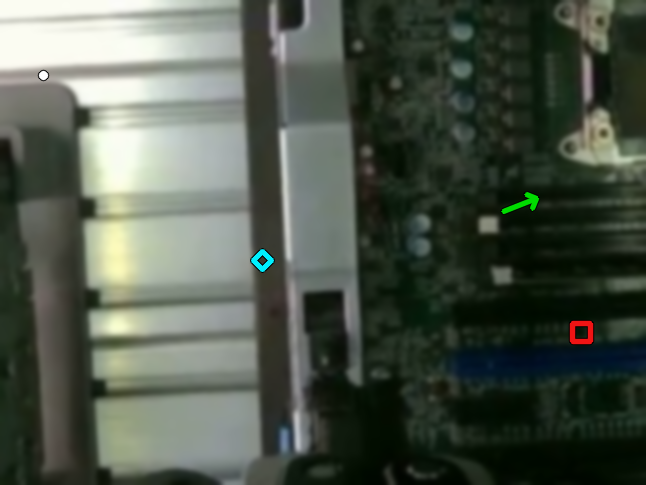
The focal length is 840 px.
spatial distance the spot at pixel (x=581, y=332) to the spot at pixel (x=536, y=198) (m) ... 0.060
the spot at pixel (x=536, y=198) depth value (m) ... 0.347
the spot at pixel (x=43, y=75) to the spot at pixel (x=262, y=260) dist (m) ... 0.125
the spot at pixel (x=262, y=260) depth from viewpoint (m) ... 0.353
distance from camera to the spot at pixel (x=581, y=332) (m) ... 0.357
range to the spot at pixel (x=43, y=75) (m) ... 0.357
